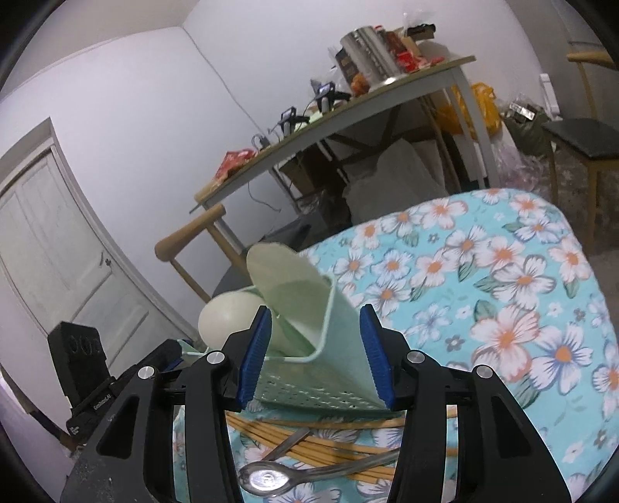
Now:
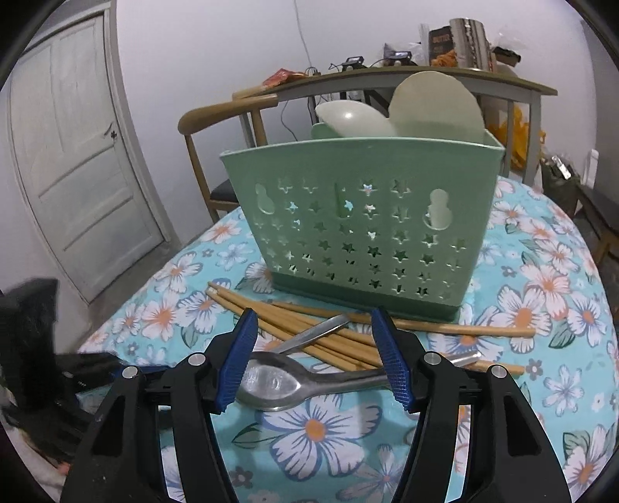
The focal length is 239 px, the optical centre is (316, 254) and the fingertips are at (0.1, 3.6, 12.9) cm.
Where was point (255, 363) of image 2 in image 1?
[256, 469]
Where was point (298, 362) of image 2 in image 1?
[283, 465]
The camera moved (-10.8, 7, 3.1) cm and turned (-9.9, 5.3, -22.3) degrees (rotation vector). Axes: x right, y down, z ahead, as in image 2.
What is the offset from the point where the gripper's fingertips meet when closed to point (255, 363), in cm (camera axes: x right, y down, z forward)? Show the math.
In image 1: (256, 469)
Lens distortion: too large to triangulate
Depth by eye ≈ 15.7 cm
Right of the camera ≈ -4.4 cm
Down from the camera ≈ 7.9 cm
Offset = (right, down, depth) − fingertips = (-4.4, 7.9, 15.7) − (0.1, 3.6, 12.9) = (-4.5, 4.3, 2.8) cm
Would the fingertips close on that exact spot? no
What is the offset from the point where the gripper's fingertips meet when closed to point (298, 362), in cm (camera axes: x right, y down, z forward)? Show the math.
In image 1: (283, 465)
Lens distortion: too large to triangulate
Depth by eye ≈ 16.3 cm
Right of the camera ≈ -1.3 cm
Down from the camera ≈ 8.0 cm
Offset = (right, down, depth) − fingertips = (-1.3, 8.0, 16.3) − (0.1, 3.6, 12.9) = (-1.4, 4.4, 3.4) cm
Would the fingertips close on that exact spot? no
